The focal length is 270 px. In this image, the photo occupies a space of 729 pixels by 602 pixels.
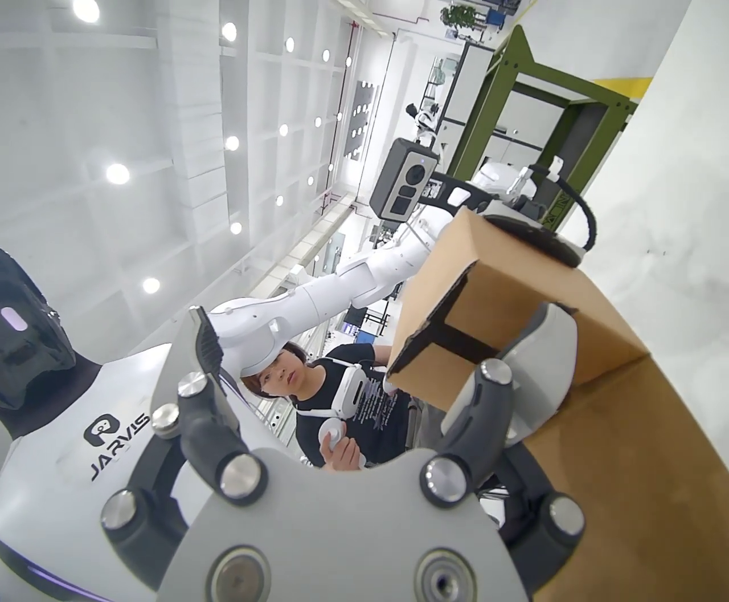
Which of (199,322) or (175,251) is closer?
(199,322)

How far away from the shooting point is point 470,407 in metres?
0.07

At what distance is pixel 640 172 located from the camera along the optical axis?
318mm

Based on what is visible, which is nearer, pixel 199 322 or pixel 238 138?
pixel 199 322

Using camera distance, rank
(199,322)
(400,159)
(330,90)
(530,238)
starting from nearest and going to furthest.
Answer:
(199,322) < (530,238) < (400,159) < (330,90)

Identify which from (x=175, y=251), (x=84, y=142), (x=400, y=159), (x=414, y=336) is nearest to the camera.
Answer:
(x=414, y=336)

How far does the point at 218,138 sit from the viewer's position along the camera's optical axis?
3775mm

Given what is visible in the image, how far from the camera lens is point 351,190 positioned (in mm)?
6175

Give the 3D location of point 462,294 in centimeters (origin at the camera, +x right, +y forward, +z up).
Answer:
(4.0, 10.9, -0.4)

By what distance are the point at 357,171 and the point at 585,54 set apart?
490.5 cm

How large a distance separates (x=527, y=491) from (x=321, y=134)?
6.18 meters

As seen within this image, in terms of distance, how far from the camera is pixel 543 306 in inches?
3.40

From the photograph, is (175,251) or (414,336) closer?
(414,336)

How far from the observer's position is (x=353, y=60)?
4.96 meters

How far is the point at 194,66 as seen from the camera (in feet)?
10.34

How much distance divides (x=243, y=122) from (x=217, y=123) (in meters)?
0.38

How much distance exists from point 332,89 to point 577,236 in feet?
20.17

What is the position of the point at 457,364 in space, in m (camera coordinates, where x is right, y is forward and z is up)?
(0.045, 0.127, -0.038)

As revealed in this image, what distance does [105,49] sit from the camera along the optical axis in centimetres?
243.2

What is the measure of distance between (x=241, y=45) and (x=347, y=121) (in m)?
2.45

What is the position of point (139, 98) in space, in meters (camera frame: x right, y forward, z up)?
(-2.576, 2.890, 2.135)

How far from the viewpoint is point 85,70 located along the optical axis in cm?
235.7

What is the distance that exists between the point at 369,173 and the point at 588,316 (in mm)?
6181
